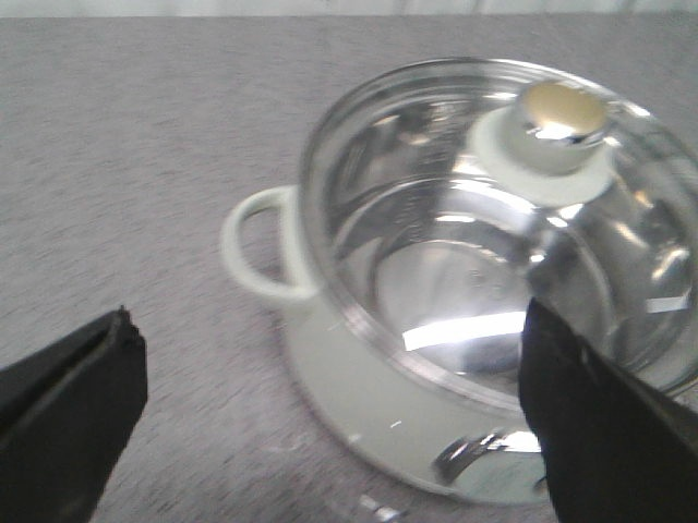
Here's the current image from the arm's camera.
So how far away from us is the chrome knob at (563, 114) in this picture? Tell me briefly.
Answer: The camera is 9.4 in from the chrome knob at (563, 114).
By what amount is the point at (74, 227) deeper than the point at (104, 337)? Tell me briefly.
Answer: Around 13.1 in deeper.
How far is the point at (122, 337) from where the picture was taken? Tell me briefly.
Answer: Looks like 3.5 in.
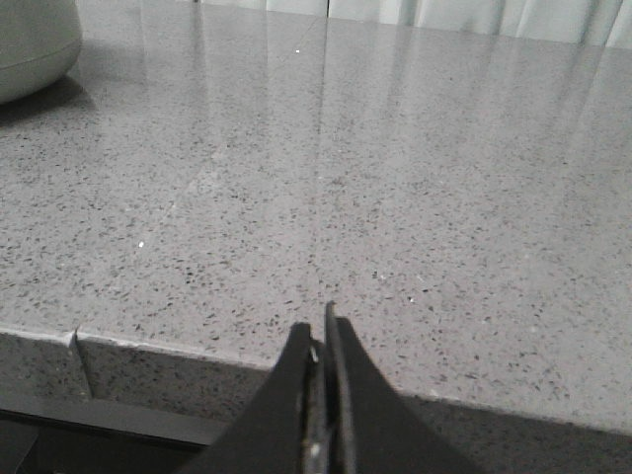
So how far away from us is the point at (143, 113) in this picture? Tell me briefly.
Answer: The camera is 14.4 in from the point at (143, 113).
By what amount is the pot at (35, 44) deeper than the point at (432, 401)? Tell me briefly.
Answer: Around 6.2 in deeper.
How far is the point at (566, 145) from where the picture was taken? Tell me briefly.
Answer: Looks like 14.6 in.
